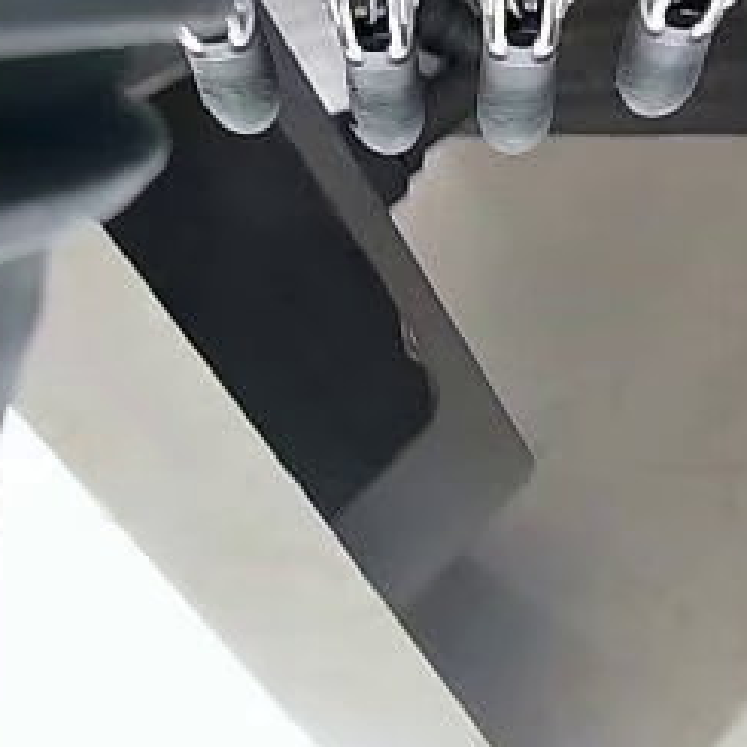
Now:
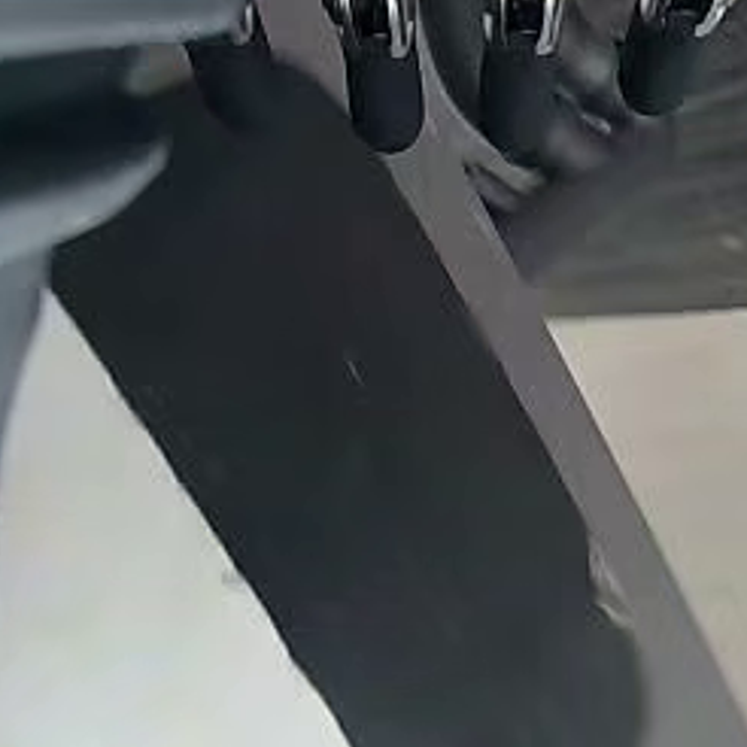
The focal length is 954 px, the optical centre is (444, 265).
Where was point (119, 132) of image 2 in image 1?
on the gripper
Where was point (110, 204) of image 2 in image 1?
on the gripper
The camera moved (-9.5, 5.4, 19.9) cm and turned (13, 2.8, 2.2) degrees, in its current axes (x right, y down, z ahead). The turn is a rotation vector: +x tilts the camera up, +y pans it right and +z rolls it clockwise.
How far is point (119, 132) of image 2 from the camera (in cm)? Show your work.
Match in image 1: it moves with the camera, so can't triangulate
Estimated depth ≈ 7.0 cm
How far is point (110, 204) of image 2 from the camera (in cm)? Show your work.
Match in image 1: it moves with the camera, so can't triangulate
Estimated depth ≈ 7.1 cm
